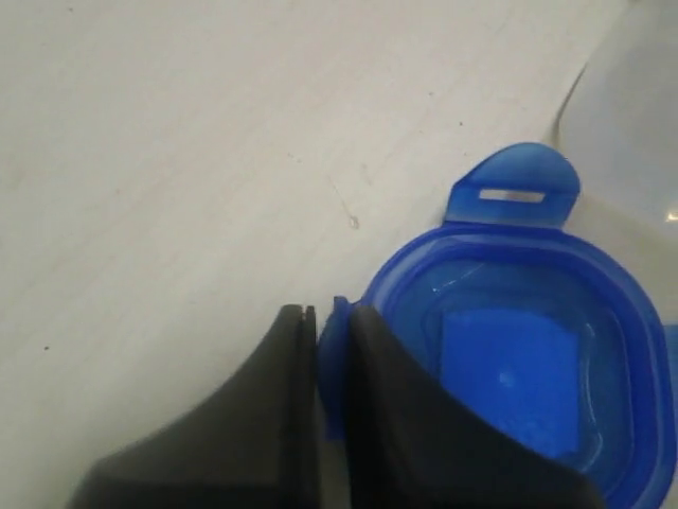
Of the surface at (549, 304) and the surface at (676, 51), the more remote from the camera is the surface at (676, 51).
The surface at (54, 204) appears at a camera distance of 148 millimetres.
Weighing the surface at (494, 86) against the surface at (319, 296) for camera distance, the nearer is the surface at (319, 296).
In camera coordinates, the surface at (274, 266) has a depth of 146 millimetres.
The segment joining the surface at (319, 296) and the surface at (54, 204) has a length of 79 millimetres.
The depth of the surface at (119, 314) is 140 millimetres.
